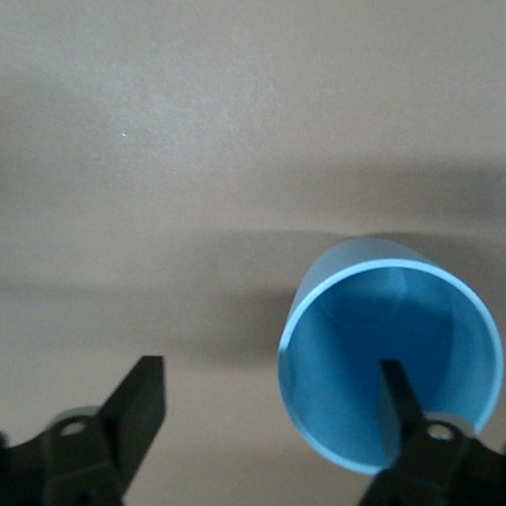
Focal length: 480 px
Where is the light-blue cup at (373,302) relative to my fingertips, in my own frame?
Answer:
51 millimeters right / 4 millimeters up / 105 millimeters forward
